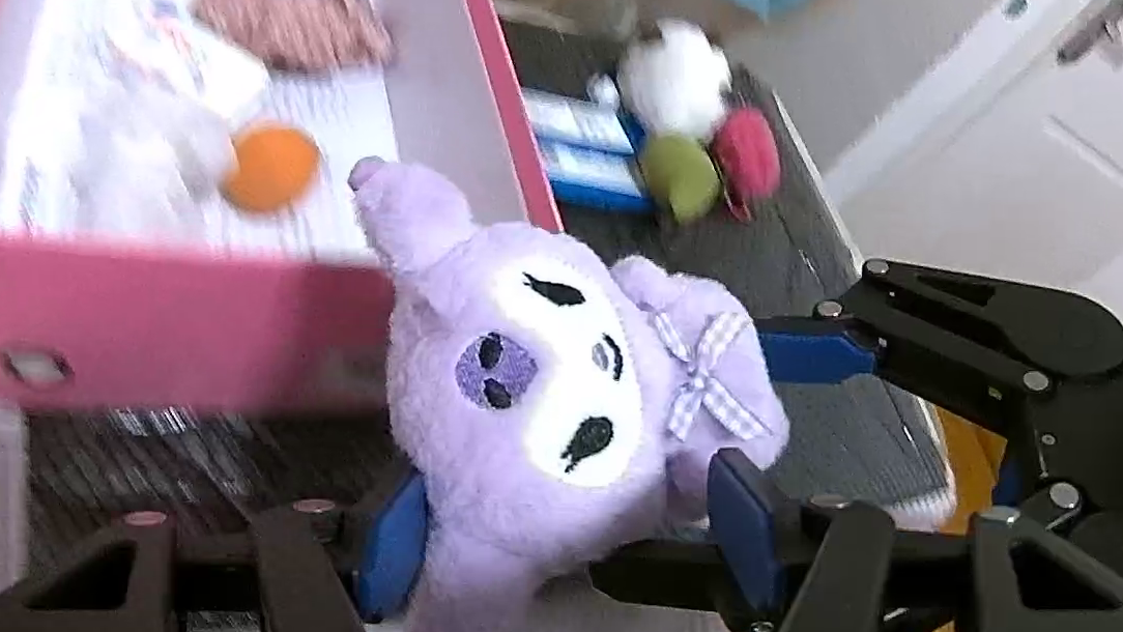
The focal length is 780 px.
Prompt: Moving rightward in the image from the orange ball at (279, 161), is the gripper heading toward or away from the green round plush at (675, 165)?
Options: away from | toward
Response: toward

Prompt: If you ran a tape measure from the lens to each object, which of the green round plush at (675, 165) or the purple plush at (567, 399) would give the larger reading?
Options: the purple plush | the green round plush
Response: the green round plush

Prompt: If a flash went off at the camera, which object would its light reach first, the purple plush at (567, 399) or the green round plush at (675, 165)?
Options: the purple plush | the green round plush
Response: the purple plush

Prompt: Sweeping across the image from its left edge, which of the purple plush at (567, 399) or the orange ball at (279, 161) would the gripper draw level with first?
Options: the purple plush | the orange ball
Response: the orange ball

